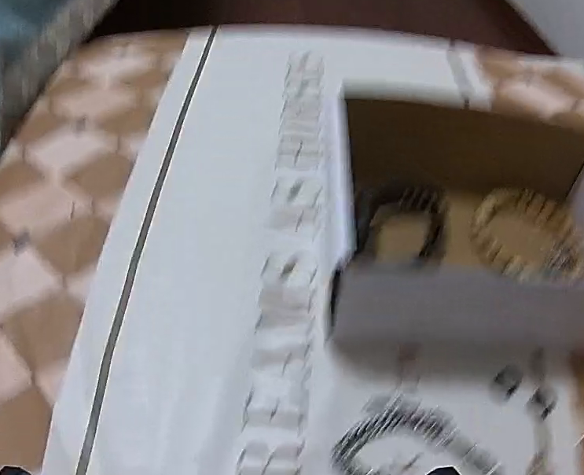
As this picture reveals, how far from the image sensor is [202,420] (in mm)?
210

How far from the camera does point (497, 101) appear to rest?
1.257 feet

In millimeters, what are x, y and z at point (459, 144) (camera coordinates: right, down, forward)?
(102, -59, 279)

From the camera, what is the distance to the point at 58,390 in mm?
215

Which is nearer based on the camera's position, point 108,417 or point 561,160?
point 108,417

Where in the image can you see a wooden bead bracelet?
[525,238]

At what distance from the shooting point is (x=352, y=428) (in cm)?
20.9

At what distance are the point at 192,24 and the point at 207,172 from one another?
4.210ft

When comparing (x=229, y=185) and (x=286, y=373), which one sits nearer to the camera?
(x=286, y=373)

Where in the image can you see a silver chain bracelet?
(419, 451)

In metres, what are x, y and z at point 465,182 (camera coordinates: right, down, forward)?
(0.113, -0.039, 0.300)

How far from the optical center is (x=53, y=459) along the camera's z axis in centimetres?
19.2

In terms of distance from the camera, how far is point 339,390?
0.221 metres

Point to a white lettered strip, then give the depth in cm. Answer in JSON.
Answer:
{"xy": [270, 426], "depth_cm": 20.9}

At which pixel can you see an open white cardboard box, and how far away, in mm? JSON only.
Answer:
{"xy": [498, 313], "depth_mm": 204}

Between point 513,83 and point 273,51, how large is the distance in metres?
0.222

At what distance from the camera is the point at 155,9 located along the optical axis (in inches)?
58.97

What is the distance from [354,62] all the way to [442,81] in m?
0.077

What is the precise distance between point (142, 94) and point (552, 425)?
1.216 feet

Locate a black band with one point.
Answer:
(402, 222)

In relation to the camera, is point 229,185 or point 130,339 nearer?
point 130,339

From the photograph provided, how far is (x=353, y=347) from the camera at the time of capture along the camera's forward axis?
235 mm
